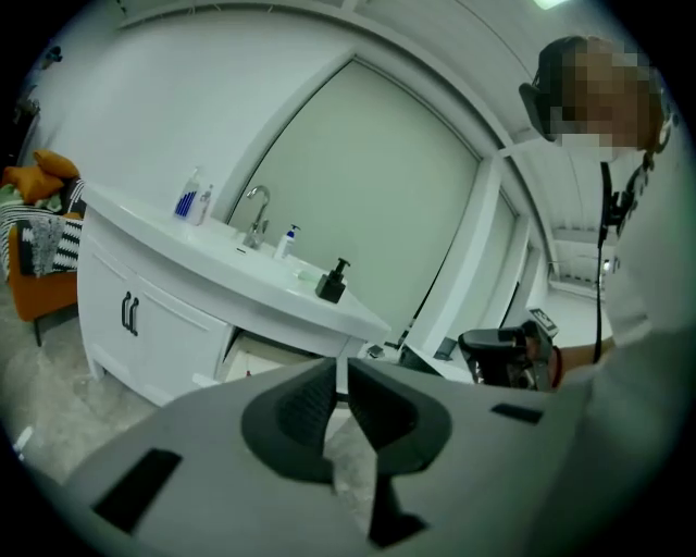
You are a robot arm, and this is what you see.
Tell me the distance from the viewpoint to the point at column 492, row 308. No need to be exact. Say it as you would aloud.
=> one thousand five hundred forty millimetres
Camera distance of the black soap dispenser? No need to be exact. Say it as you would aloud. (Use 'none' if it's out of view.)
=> four hundred eighty-five millimetres
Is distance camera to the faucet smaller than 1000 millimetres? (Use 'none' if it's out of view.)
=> yes
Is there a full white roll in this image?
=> no
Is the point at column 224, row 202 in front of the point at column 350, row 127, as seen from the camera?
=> yes
